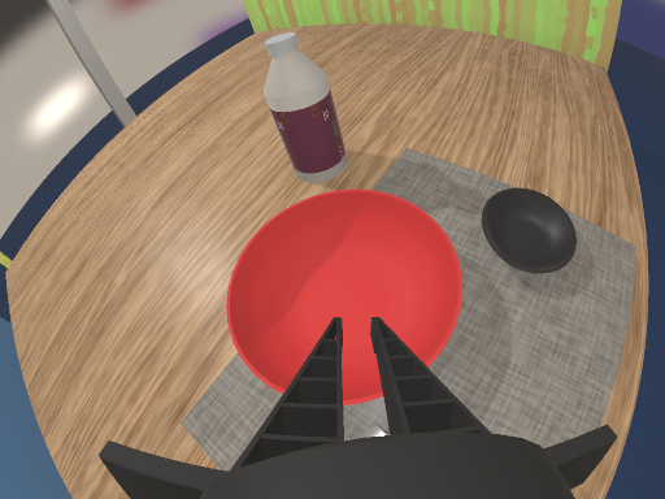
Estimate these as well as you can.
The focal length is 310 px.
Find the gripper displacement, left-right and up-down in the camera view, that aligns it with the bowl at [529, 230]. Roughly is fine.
Right by 0.18 metres, then up by 0.02 metres.
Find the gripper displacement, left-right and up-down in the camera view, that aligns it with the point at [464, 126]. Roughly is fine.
Right by 0.16 metres, then up by 0.13 metres.
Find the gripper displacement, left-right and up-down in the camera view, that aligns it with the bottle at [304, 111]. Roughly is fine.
Left by 0.04 metres, then up by 0.12 metres.
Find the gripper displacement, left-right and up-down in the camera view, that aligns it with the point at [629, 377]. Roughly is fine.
Right by 0.24 metres, then down by 0.08 metres.
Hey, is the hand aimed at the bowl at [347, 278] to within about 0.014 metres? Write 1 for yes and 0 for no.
0
